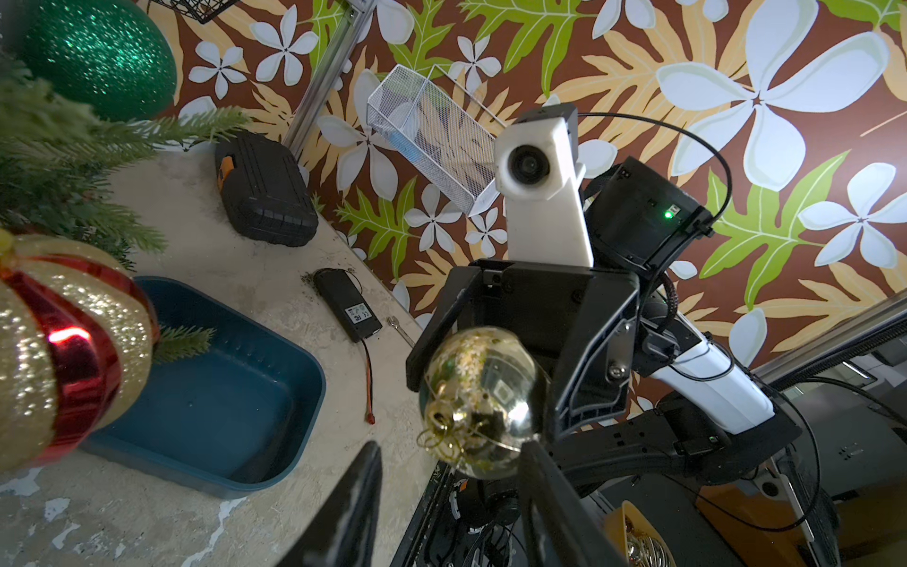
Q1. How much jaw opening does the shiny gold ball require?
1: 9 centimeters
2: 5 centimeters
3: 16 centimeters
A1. 2

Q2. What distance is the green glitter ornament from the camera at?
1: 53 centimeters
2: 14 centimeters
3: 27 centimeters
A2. 2

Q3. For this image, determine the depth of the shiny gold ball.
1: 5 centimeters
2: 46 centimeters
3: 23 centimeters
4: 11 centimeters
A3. 4

